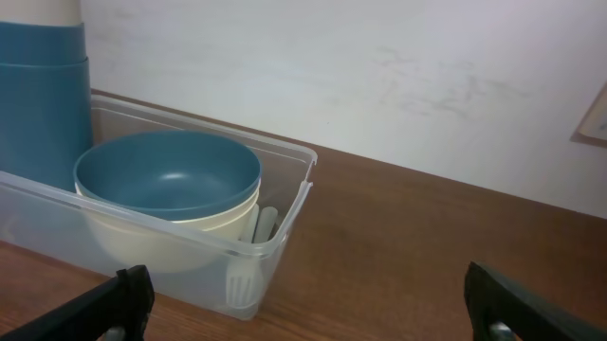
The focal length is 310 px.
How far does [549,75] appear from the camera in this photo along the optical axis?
1.631 feet

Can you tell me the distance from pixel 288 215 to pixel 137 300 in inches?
6.79

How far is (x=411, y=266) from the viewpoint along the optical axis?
366 mm

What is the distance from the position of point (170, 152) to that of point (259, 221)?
136 mm

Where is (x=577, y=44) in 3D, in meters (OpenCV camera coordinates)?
(0.428, -0.193, 0.472)

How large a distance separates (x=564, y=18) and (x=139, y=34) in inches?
29.44

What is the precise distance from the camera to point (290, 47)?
0.57 meters

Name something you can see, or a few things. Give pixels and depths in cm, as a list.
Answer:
- cream bowl (143,238): 23.2 cm

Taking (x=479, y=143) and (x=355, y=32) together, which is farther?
(x=479, y=143)

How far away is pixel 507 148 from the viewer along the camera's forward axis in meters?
0.56

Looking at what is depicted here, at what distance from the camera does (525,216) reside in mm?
523

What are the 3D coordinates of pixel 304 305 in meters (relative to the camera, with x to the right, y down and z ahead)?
(0.004, 0.130, 0.293)

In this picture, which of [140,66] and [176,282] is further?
[140,66]

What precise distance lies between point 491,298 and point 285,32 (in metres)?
0.56

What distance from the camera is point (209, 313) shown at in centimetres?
27.0

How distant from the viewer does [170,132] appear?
0.36 m

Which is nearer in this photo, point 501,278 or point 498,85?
point 501,278

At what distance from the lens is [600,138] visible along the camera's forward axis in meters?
0.52
